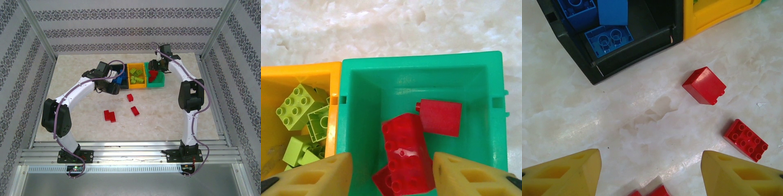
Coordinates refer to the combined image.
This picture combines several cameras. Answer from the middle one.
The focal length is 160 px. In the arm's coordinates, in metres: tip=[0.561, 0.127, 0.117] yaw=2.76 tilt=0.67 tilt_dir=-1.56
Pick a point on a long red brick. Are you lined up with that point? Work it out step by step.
Long red brick: pixel (405, 159)
Where the gripper would land if lowered vertically: (406, 150)
Gap right in the picture ≈ 0.000 m
Gap up in the picture ≈ -0.008 m
Picture right, in the arm's axes = (cos(yaw), sin(yaw)) = (cos(2.76), sin(2.76)) = (-0.928, 0.372)
Picture up, in the arm's axes = (-sin(yaw), cos(yaw)) = (-0.372, -0.928)
Move = gap right * picture right + gap up * picture up = 0.000 * (-0.928, 0.372) + (-0.008) * (-0.372, -0.928) = (0.003, 0.007) m
New position = tip + move = (0.561, 0.127) + (0.003, 0.007) = (0.564, 0.134) m
Length of the move = sqrt(0.003^2 + 0.007^2) = 0.008 m
Lined up (within 0.02 m)? 0.008 < 0.02, so yes
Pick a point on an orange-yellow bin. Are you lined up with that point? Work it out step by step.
Orange-yellow bin: pixel (302, 69)
Where the gripper would land if lowered vertically: (406, 150)
Gap right in the picture ≈ -0.092 m
Gap up in the picture ≈ 0.072 m
Picture right, in the arm's axes = (cos(yaw), sin(yaw)) = (cos(2.76), sin(2.76)) = (-0.928, 0.372)
Picture up, in the arm's axes = (-sin(yaw), cos(yaw)) = (-0.372, -0.928)
Move = gap right * picture right + gap up * picture up = -0.092 * (-0.928, 0.372) + 0.072 * (-0.372, -0.928) = (0.059, -0.101) m
New position = tip + move = (0.561, 0.127) + (0.059, -0.101) = (0.620, 0.026) m
Length of the move = sqrt(0.059^2 + (-0.101)^2) = 0.117 m
Lined up (within 0.02 m)? 0.117 >= 0.02, so no
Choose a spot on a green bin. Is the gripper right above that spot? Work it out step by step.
Green bin: pixel (420, 61)
Where the gripper would land if lowered vertically: (406, 150)
Gap right in the picture ≈ 0.016 m
Gap up in the picture ≈ 0.067 m
Picture right, in the arm's axes = (cos(yaw), sin(yaw)) = (cos(2.76), sin(2.76)) = (-0.928, 0.372)
Picture up, in the arm's axes = (-sin(yaw), cos(yaw)) = (-0.372, -0.928)
Move = gap right * picture right + gap up * picture up = 0.016 * (-0.928, 0.372) + 0.067 * (-0.372, -0.928) = (-0.040, -0.056) m
New position = tip + move = (0.561, 0.127) + (-0.040, -0.056) = (0.521, 0.071) m
Length of the move = sqrt((-0.040)^2 + (-0.056)^2) = 0.069 m
Lined up (within 0.02 m)? 0.069 >= 0.02, so no
